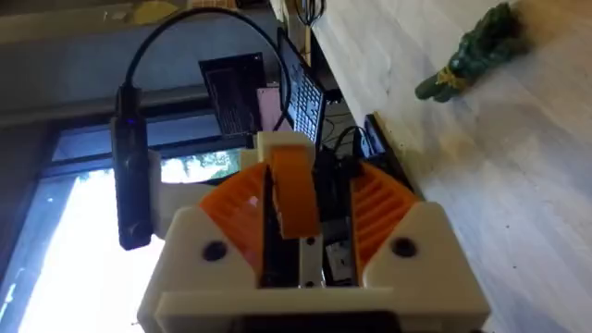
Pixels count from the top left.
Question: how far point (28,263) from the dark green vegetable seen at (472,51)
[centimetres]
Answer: Around 410.0 centimetres.

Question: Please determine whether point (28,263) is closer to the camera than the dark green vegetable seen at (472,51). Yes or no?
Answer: no

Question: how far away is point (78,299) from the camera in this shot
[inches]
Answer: Its depth is about 120.5 inches.

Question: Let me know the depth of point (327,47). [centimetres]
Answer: The camera is 75.7 centimetres from point (327,47).

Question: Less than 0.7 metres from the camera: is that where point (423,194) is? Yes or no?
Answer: yes

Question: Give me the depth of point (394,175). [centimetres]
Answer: 43.8 centimetres.

